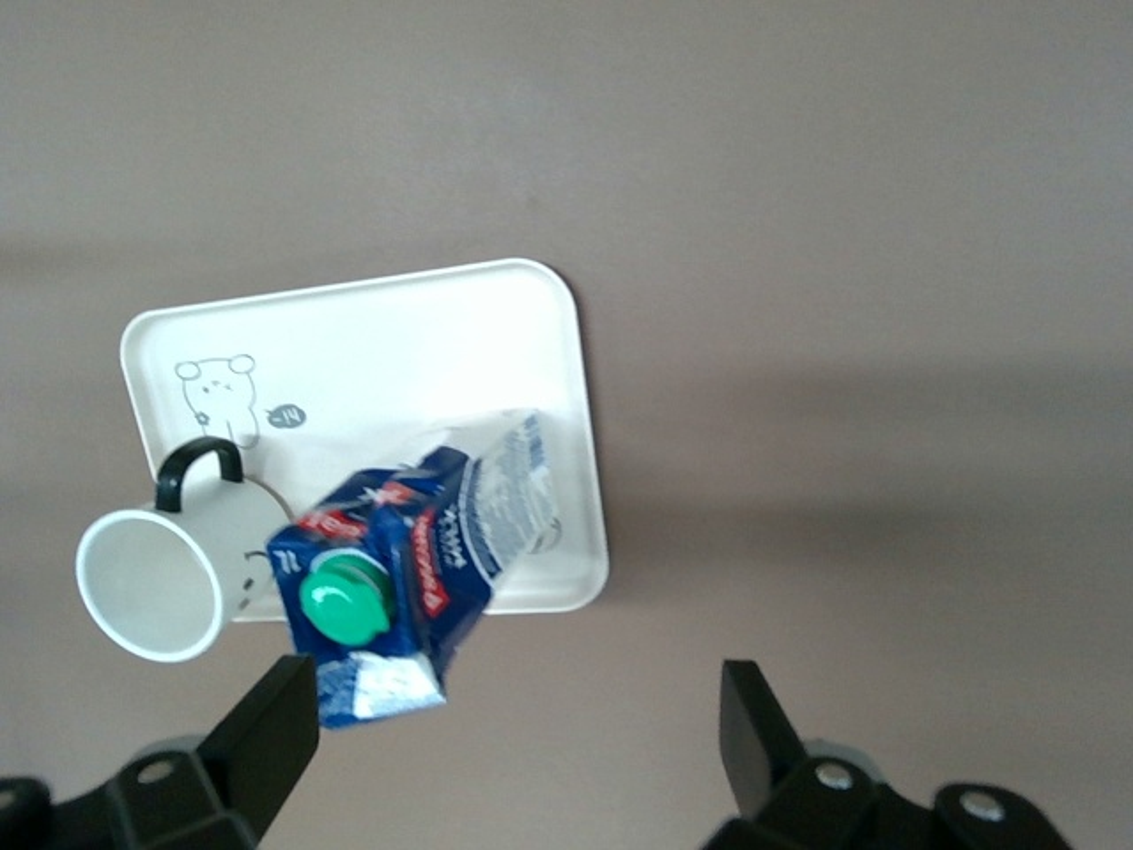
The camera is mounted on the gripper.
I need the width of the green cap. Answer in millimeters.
34
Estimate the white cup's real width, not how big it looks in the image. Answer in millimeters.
82
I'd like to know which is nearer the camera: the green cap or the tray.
green cap
